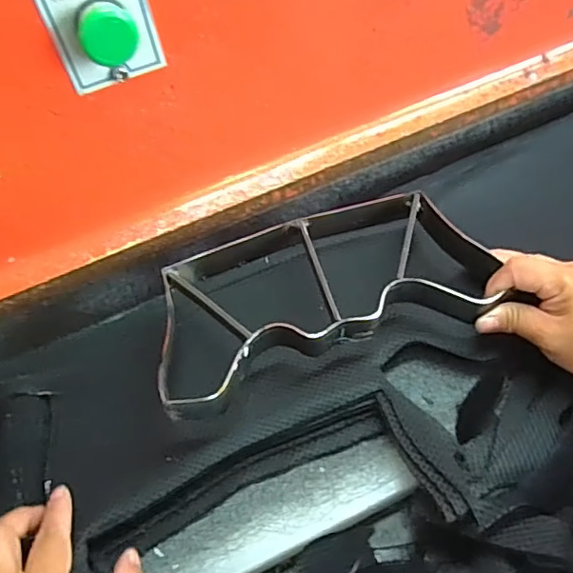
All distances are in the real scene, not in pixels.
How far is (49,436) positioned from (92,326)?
0.108 m

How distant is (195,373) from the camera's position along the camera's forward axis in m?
0.469

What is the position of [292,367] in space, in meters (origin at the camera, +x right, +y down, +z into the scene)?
(0.005, 0.065, 0.449)

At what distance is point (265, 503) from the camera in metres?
0.417

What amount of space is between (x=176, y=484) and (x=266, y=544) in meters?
0.078

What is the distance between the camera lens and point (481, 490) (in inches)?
14.43

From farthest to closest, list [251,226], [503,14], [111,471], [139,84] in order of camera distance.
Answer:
[251,226]
[503,14]
[111,471]
[139,84]

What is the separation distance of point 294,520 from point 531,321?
0.226 m

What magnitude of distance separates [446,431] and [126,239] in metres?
0.294

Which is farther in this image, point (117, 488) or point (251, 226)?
point (251, 226)

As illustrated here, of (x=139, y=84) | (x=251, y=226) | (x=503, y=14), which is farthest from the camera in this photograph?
(x=251, y=226)

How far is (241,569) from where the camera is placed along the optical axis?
0.396m

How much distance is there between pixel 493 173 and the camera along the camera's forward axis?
0.550 metres

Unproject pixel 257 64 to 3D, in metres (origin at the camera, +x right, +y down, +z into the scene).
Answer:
(-0.021, -0.159, 0.400)

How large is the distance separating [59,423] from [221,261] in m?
0.179

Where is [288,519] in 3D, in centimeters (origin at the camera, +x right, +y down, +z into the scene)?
(0.2, 17.1, 41.1)

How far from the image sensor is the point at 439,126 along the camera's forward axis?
1.658 ft

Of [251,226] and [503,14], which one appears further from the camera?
[251,226]

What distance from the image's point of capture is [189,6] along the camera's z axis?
0.349 meters

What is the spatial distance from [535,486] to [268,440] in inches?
7.29

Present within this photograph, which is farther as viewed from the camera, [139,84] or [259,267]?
[259,267]

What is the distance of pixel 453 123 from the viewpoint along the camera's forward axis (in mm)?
509

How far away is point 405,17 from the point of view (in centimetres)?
42.6
